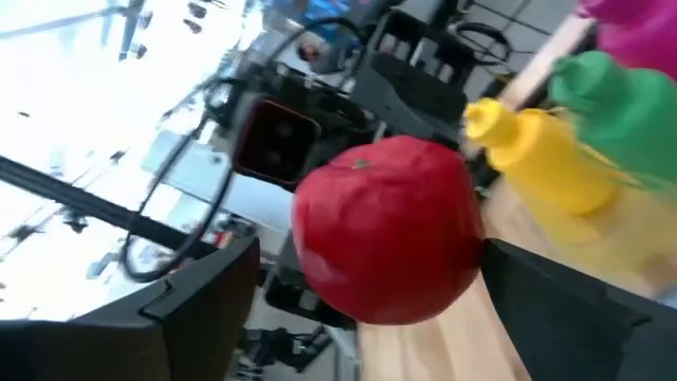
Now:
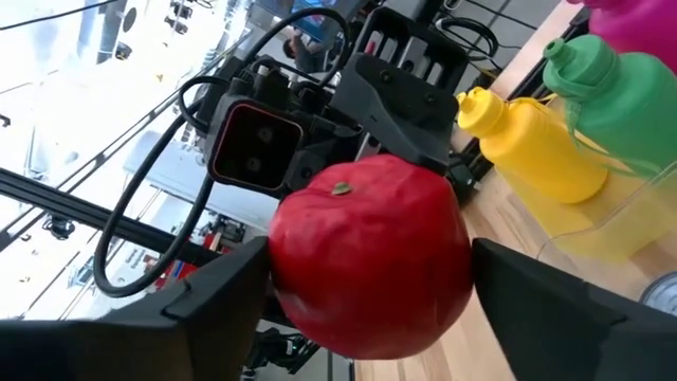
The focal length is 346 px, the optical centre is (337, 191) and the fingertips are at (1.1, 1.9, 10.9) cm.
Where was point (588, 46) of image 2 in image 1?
[595, 62]
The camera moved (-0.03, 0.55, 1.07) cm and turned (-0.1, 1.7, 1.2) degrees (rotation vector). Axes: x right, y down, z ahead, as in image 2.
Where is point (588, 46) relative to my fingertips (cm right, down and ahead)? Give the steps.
Match in image 1: (595, 62)
Lens distortion: small
Corrected for the turn = (595, 62) rotated by (0.1, -1.7, -1.2) degrees = (577, 59)
Shift in y = 59 - 46 = 13 px
Pixels from centre = 59 - 191 = -132 px
Depth = (focal length · move down - pixels from centre · move ahead) / shift = (346 · 0.55 - (-132) · 1.07) / 13 = (190.3 - (-141.24)) / 13 = 331.54 / 13 = 25.5 cm
Right of the camera ≈ 18.7 cm
Down from the camera ≈ -10.9 cm
From the fingertips = (right, down, depth) - fingertips = (18.7, -10.9, 25.5) - (1.1, 1.9, 10.9) = (17.6, -12.8, 14.6) cm
Between the fingers? no
